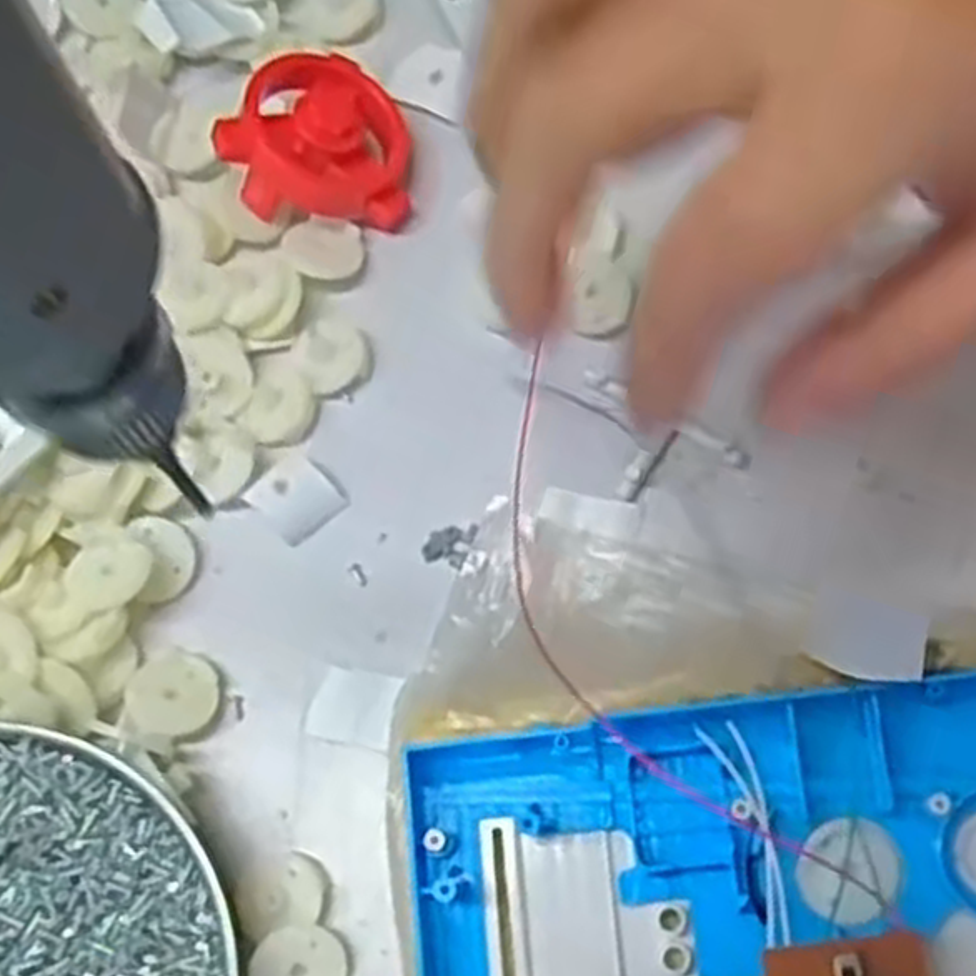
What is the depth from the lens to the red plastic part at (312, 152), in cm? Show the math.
Edge pixels: (211, 141), (412, 141)
Real size parallel to the image plane ≈ 5.9 cm
Size in the image = 412 - 211 = 201 px
Focal length ≈ 1240 px
Distance = focal length × real size / size in the image = 1240 × 5.9 / 201 = 36.4 cm
